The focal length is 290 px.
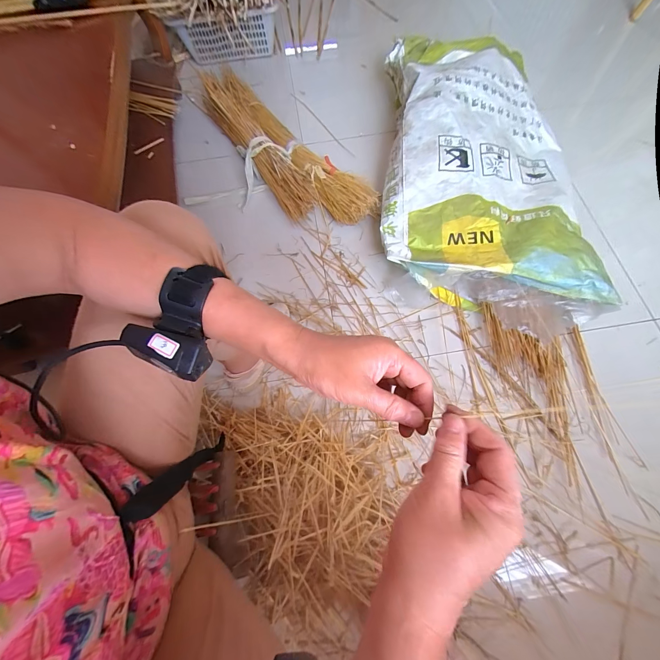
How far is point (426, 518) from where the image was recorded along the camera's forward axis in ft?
0.575

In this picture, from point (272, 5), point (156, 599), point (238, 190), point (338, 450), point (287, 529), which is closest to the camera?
point (156, 599)

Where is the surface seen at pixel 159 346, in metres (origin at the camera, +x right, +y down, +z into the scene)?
(-0.139, 0.014, 0.236)

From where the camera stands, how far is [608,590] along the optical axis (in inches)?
21.22

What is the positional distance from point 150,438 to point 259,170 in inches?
31.76

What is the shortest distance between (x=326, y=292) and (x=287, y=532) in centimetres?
53.8

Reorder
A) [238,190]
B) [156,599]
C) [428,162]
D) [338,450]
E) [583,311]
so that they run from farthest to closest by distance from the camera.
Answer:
1. [238,190]
2. [428,162]
3. [583,311]
4. [338,450]
5. [156,599]

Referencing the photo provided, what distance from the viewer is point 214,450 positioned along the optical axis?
48.2 cm

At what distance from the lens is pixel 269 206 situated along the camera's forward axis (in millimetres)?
879

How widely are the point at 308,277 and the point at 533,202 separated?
24.15 inches

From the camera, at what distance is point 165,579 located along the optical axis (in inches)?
11.80

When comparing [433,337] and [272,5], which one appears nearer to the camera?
[433,337]

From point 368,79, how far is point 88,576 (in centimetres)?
143.0

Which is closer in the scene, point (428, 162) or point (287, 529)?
point (287, 529)

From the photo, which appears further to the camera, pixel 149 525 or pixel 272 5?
pixel 272 5

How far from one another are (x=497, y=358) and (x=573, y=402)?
0.182 meters

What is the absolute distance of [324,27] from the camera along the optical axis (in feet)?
3.826

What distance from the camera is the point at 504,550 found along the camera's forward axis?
0.548 feet

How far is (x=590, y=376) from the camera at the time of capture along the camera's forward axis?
66.8 cm

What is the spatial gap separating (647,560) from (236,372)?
0.885 meters

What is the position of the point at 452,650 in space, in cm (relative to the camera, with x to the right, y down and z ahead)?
(19.9, 51.9, 46.8)

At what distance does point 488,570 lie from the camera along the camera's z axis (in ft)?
0.540

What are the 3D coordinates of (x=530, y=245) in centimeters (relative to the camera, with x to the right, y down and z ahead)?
(45.3, -19.1, 65.2)
